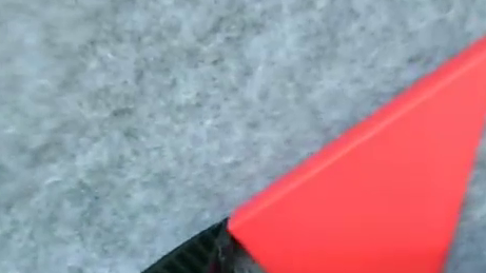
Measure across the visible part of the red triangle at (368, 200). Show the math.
True span ~ 3.8 cm
Edges: (283, 176), (455, 226)
Apparent span = sqrt((455 - 283)**2 + (226 - 176)**2) = 179 px
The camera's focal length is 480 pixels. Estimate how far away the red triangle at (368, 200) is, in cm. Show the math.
Depth = focal length * true span / apparent span = 480 * 3.8 / 179 = 10.2 cm
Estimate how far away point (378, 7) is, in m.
0.094
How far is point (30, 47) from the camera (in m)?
0.102
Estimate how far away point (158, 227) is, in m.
0.117
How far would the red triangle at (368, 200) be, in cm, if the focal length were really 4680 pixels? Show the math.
Depth = focal length * true span / apparent span = 4680 * 3.8 / 179 = 99.4 cm
